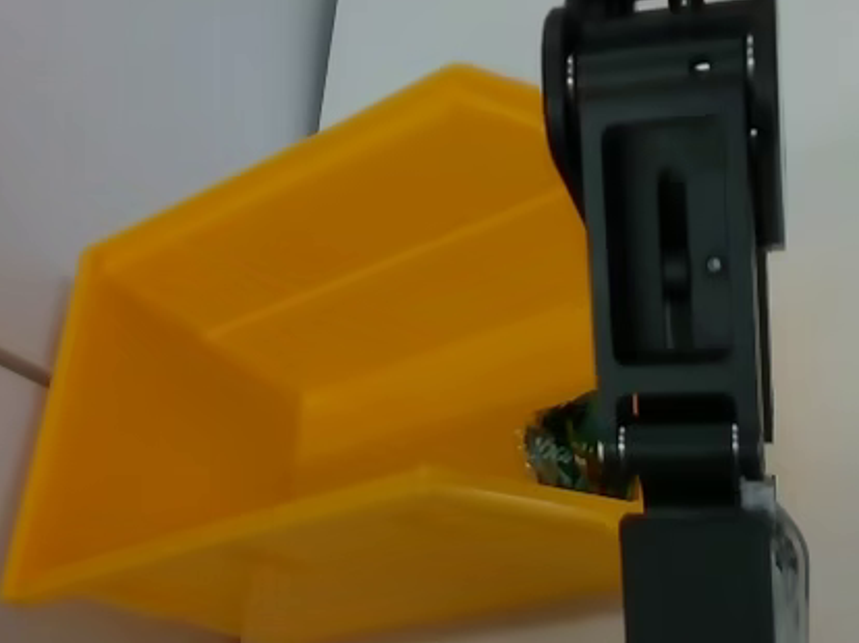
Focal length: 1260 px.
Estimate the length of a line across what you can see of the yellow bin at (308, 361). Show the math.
Actual size ≈ 17.3 cm
Edges: (252, 171), (332, 639)
Apparent size = sqrt((332 - 252)^2 + (639 - 171)^2) = 475 px
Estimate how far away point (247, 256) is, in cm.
45.7
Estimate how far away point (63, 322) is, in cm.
48.6
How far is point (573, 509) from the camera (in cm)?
32.5
